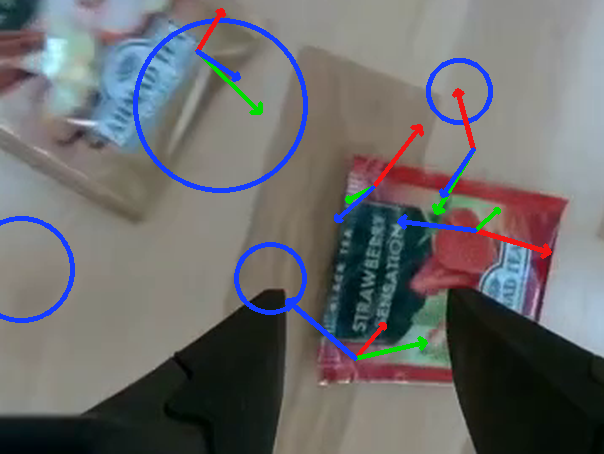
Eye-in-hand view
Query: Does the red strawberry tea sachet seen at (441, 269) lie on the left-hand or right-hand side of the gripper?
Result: right
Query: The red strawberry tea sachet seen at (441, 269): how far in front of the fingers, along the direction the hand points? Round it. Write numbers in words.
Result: six centimetres
